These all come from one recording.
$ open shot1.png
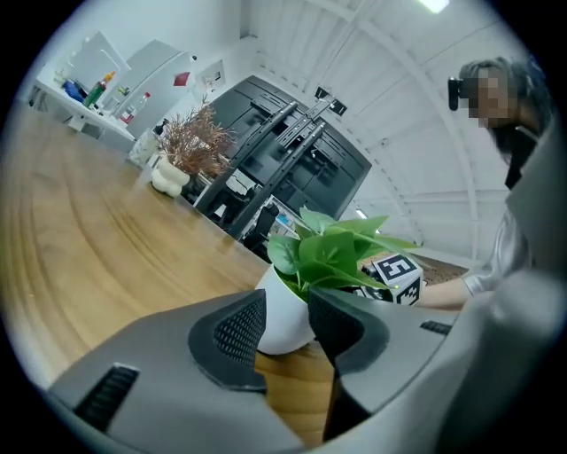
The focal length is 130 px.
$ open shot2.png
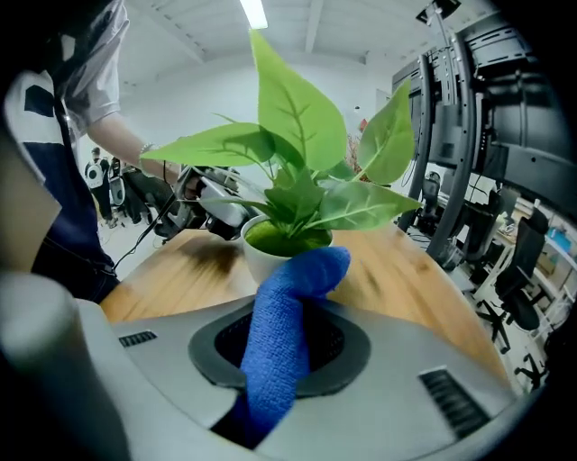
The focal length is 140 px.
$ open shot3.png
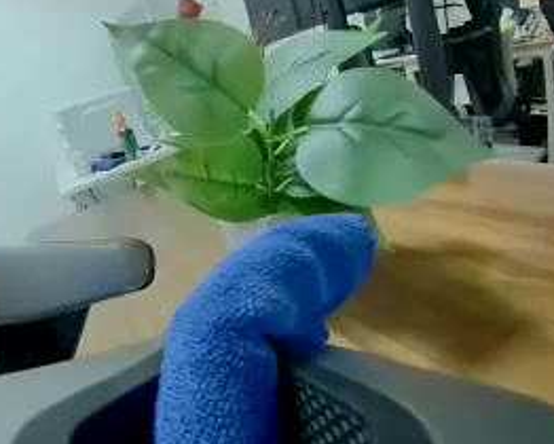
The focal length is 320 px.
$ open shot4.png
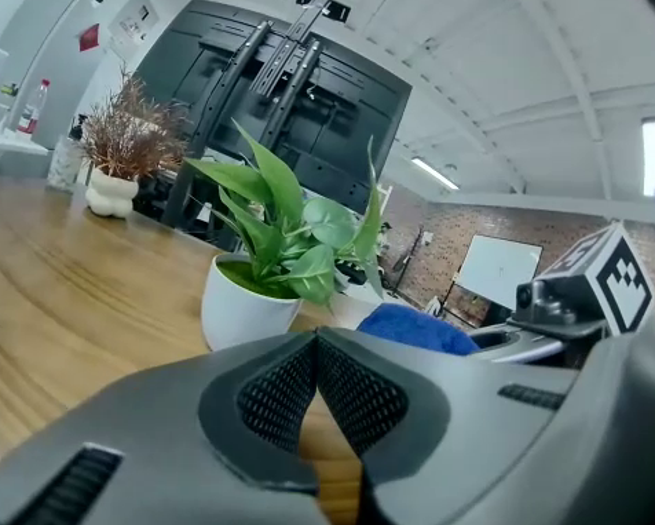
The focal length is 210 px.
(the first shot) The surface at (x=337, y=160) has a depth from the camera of 69 cm.
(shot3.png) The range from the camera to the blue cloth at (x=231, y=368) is 7 cm.
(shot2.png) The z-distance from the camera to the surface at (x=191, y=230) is 29 cm.
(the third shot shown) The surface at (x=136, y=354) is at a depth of 9 cm.
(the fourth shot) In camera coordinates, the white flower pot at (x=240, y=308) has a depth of 16 cm.
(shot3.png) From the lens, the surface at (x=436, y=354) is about 17 cm away.
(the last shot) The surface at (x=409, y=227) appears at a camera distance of 415 cm.
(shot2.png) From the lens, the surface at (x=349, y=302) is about 16 cm away.
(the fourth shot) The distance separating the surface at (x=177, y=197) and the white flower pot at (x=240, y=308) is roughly 59 cm.
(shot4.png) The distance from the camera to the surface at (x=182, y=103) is 52 cm.
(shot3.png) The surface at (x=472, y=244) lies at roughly 25 cm from the camera.
